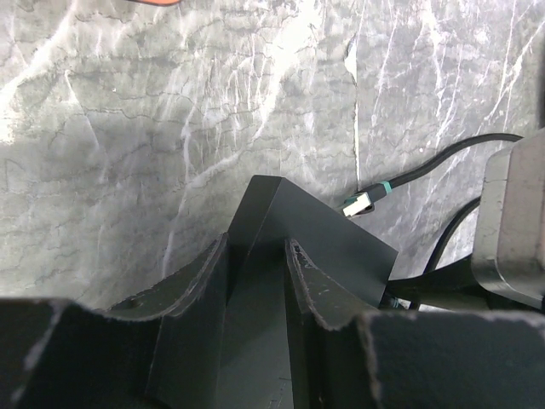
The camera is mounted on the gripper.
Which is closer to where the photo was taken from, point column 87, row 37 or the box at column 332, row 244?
point column 87, row 37
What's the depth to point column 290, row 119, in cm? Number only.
17.6
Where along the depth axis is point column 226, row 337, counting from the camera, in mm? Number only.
132
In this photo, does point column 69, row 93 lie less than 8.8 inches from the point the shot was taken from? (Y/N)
Y
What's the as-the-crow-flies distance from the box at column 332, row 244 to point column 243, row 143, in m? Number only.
0.065
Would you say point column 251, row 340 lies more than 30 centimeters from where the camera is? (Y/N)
N
